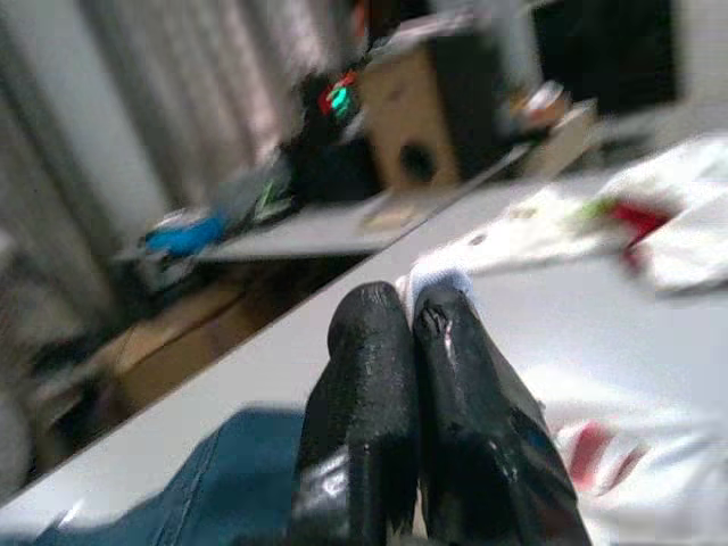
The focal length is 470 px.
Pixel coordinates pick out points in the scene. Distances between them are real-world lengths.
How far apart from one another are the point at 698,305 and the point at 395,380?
46.2 cm

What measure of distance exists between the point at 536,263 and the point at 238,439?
1.478 feet

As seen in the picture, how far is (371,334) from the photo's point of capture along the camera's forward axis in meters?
0.072

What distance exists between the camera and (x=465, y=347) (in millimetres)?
68

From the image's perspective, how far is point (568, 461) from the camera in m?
0.237

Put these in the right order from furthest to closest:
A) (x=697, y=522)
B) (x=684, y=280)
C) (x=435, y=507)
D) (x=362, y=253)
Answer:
(x=362, y=253) > (x=684, y=280) > (x=697, y=522) > (x=435, y=507)

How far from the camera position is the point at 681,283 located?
0.430 m

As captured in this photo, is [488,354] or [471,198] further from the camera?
[471,198]

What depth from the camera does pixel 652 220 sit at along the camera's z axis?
1.647 feet

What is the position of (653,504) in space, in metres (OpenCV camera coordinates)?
(0.128, 0.102, 0.205)

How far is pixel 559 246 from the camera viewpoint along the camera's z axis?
0.597 metres

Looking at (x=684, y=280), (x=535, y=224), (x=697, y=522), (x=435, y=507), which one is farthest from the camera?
(x=535, y=224)

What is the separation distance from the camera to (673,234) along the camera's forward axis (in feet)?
1.507

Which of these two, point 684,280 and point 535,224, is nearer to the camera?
point 684,280

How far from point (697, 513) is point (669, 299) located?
0.941 feet

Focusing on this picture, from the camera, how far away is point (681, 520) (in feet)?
0.653

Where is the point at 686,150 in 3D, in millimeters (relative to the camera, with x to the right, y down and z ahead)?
(357, -140, 508)

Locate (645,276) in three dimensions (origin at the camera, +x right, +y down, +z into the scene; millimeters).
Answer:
(297, 1, 488)

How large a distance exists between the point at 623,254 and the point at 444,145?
1.992ft

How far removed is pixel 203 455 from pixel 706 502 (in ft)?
0.867

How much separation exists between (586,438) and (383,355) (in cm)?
22.6

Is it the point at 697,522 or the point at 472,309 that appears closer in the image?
the point at 472,309

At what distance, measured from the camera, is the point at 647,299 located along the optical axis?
44.9 centimetres
